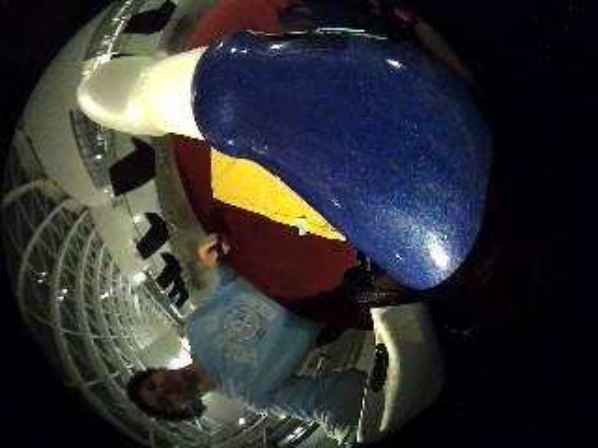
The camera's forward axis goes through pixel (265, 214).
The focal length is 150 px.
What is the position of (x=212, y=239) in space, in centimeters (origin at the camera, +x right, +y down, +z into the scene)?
(-13.0, 6.4, 33.7)

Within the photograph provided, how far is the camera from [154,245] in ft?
7.526

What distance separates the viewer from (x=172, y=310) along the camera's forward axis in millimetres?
3897

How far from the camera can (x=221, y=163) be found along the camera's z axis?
0.288m

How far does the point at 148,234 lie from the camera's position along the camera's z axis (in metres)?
2.281

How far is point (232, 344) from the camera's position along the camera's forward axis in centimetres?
34.3

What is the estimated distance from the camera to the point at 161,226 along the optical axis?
2.553 m

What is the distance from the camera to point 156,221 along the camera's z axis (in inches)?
100.20

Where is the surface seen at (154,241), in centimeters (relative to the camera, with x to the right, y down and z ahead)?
(-211.5, 53.3, 229.4)

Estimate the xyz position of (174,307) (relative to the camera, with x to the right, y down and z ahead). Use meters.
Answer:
(-3.115, 3.222, 3.879)

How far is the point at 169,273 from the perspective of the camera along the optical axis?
3.057m

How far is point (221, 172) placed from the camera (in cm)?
29.9
